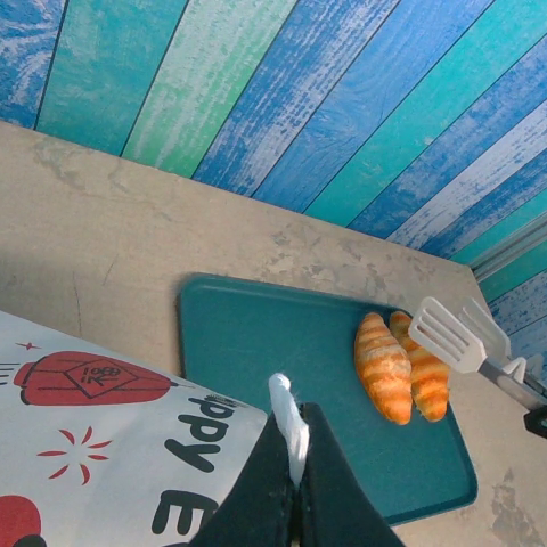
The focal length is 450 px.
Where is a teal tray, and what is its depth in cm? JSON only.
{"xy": [247, 331], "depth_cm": 48.9}
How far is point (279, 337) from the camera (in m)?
0.509
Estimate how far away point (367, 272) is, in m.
0.690
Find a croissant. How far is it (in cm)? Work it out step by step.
Position in the image: (381, 359)
Endpoints: (361, 322), (409, 419)
Apparent size = sqrt((409 - 361)^2 + (419 - 322)^2) = 108 px
Real size: about 13.0 cm
Depth = focal length * real size / apparent size = 450 * 13.0 / 108 = 54.2 cm
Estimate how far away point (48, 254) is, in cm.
40.8
